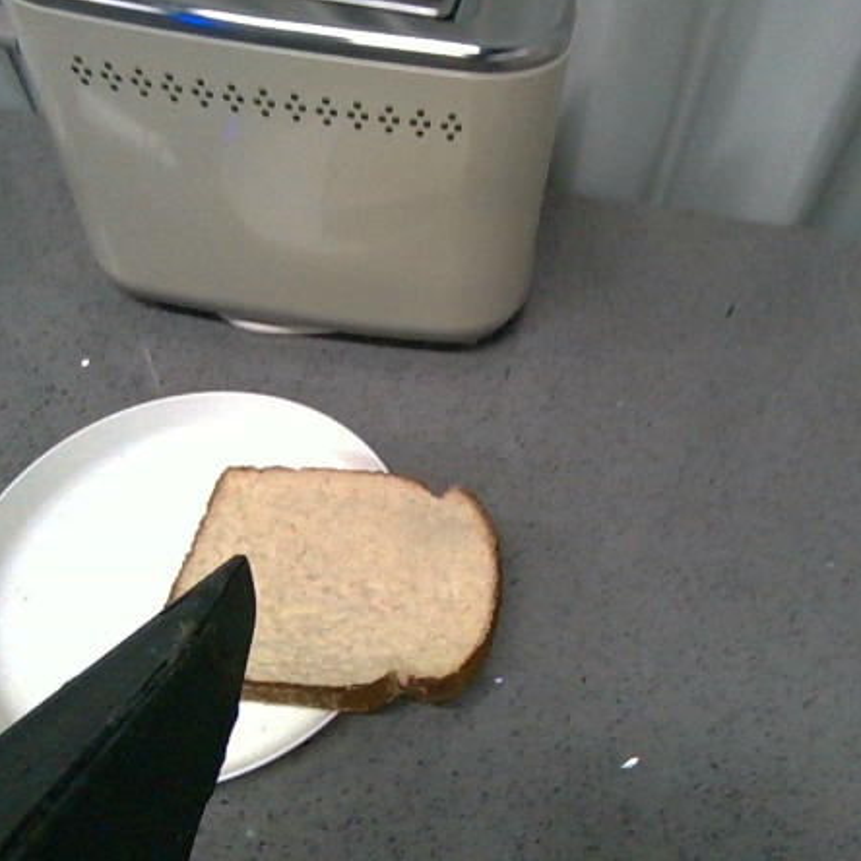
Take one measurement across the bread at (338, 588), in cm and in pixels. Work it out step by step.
Actual span ≈ 13.4 cm
Edge pixels: (181, 570), (497, 607)
Span in the image = √((497 − 181)² + (607 − 570)²) = 318 px
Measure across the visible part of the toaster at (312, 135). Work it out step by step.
Actual span ≈ 23.6 cm
Edge pixels: (53, 135), (553, 135)
Span in the image = 553 − 53 = 500 px
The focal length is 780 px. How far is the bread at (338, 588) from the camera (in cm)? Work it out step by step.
Distance = focal length × actual span ÷ span in the image = 780 × 13.4 ÷ 318 = 32.9 cm
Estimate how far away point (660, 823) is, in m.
0.295
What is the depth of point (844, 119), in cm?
52.2
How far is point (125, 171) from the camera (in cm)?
36.5
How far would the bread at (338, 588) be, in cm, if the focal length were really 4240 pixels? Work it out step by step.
Distance = focal length × actual span ÷ span in the image = 4240 × 13.4 ÷ 318 = 178.7 cm
